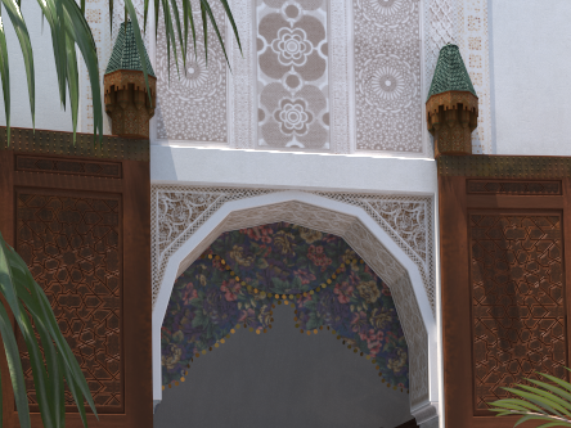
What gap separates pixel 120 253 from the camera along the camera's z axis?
407 cm

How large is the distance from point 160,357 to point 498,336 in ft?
4.13

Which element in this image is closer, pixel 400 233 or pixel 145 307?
pixel 145 307

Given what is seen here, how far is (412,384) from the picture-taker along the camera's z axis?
14.6 ft

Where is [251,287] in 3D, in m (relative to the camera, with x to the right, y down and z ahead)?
(-0.13, 0.28, 4.48)

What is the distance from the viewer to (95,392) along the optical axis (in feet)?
12.8

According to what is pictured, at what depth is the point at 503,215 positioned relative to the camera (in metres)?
4.37

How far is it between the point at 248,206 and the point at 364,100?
62cm

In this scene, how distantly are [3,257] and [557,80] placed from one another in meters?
2.77

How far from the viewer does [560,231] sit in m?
4.37

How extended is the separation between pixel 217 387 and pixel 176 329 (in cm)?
253

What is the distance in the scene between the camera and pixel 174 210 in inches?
167

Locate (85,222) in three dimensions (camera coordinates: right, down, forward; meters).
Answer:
(-0.70, 0.03, 4.08)

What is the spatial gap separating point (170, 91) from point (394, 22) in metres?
0.92

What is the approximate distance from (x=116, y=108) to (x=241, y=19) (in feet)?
2.03

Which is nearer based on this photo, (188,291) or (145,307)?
(145,307)

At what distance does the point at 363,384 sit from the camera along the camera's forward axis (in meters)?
7.02

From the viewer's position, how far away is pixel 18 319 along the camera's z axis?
8.22 ft

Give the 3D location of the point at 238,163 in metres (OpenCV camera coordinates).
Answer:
(-0.17, -0.18, 4.32)

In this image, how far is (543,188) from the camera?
4.42 m

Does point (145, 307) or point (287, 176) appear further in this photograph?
point (287, 176)
